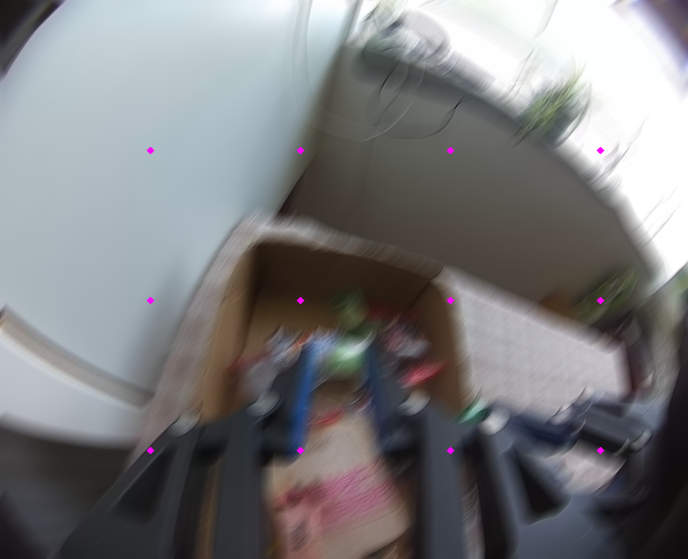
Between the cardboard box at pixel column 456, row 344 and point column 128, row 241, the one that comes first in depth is point column 128, row 241.
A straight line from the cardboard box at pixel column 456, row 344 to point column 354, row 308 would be 0.093 m long.
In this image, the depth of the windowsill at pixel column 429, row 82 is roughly 0.399 m.
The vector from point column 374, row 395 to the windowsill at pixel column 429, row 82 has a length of 0.578 m.
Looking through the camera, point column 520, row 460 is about 0.049 m away.
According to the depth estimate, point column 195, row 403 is 0.121 m from the camera.
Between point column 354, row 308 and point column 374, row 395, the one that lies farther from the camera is point column 354, row 308.
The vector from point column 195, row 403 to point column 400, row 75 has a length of 0.601 m.
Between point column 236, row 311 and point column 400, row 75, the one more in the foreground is point column 236, row 311.
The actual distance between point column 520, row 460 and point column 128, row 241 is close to 0.206 m.
